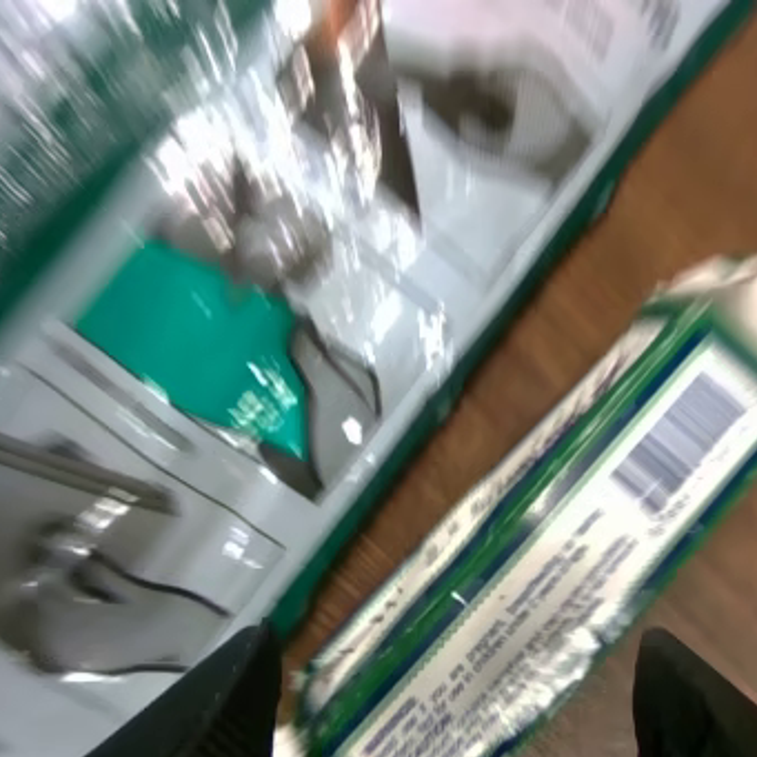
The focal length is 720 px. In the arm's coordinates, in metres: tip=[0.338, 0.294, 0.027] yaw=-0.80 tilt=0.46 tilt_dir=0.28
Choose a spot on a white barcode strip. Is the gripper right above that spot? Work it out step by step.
White barcode strip: pixel (678, 442)
Spot straight below the gripper: (438, 631)
Error right in the picture ≈ 0.036 m
Error up in the picture ≈ 0.027 m
Picture right, in the arm's axes = (cos(yaw), sin(yaw)) = (cos(-0.80), sin(-0.80)) = (0.697, -0.717)
Picture up, in the arm's axes = (-sin(yaw), cos(yaw)) = (0.717, 0.697)
Move = error right * picture right + error up * picture up = 0.036 * (0.697, -0.717) + 0.027 * (0.717, 0.697) = (0.044, -0.007) m
Goal = tip + move = (0.338, 0.294) + (0.044, -0.007) = (0.382, 0.287) m
Length of the move = sqrt(0.044^2 + (-0.007)^2) = 0.045 m
Lined up (within 0.02 m)? 0.045 >= 0.02, so no
